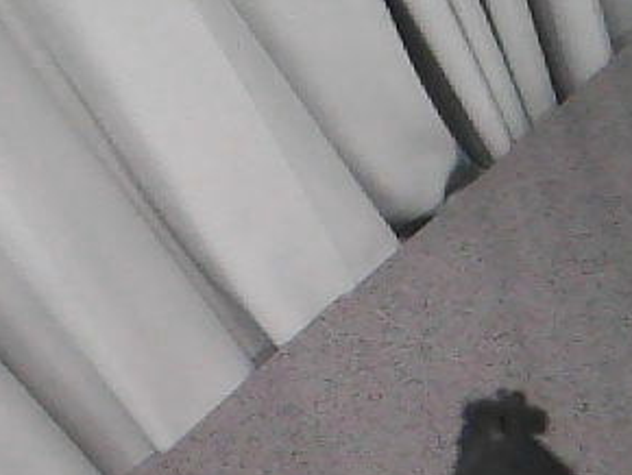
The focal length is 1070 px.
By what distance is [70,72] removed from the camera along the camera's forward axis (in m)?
0.654

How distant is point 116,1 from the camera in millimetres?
630

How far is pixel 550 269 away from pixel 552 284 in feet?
0.048

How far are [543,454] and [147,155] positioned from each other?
60.7 cm

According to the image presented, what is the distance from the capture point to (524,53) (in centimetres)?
86.8

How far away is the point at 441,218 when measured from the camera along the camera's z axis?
83.5 cm

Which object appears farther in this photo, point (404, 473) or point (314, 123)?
point (314, 123)

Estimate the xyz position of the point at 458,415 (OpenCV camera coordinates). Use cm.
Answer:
(8.8, 11.1, 69.5)

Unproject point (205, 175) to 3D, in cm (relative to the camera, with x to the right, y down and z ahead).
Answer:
(-7.3, -4.1, 70.9)

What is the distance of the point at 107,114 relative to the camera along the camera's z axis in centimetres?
67.4

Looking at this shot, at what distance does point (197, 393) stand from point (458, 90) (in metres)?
0.312

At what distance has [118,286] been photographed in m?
0.687

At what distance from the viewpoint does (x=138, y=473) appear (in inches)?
29.52

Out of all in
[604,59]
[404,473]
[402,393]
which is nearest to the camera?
[404,473]

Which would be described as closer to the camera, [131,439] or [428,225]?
[131,439]

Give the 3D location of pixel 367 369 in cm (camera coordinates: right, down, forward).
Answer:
(3.4, 9.0, 74.8)

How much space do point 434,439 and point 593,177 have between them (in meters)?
0.246

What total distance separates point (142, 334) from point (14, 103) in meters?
0.181

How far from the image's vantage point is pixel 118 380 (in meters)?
0.711

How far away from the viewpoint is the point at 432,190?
0.892 m

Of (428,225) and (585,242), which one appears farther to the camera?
(428,225)

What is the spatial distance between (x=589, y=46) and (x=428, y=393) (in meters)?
0.353

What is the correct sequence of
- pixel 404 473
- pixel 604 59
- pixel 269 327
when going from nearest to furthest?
pixel 404 473
pixel 269 327
pixel 604 59
